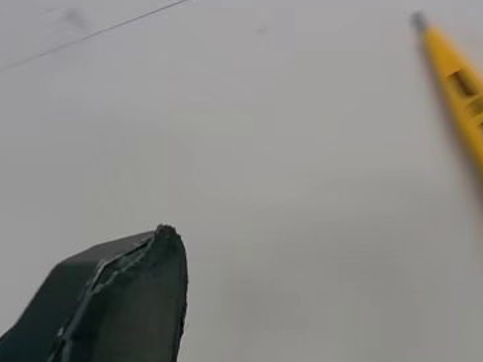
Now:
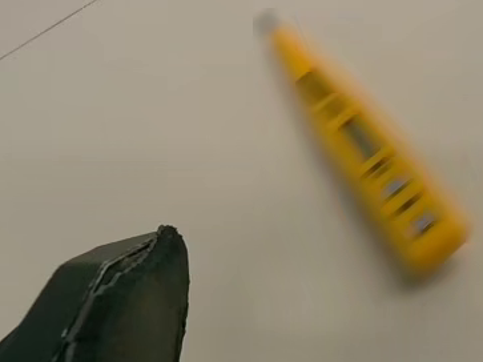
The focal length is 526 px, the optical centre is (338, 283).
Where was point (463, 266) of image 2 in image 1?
out of view
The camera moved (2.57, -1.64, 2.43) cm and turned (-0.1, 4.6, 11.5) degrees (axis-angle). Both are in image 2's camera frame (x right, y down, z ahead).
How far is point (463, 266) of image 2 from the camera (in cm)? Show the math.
Match in image 1: out of view, so can't triangulate
Depth by eye ≈ 14.5 cm
